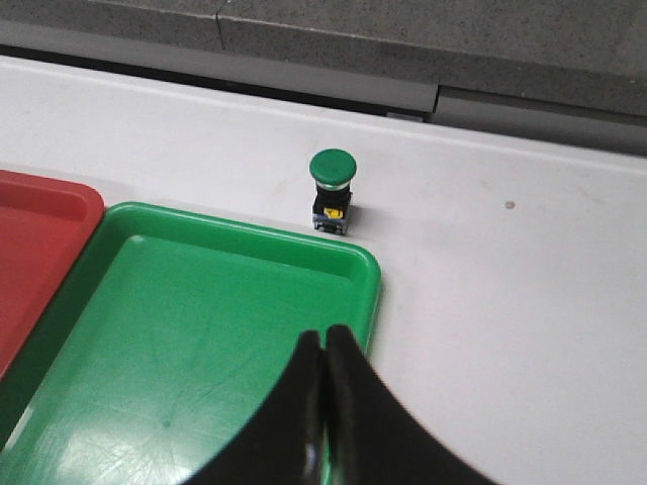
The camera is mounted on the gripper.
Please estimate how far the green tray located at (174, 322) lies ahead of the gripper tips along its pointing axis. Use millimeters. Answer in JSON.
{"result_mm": 255}

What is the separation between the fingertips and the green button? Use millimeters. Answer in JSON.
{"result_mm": 295}

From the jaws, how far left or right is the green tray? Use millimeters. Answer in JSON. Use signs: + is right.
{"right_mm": -124}

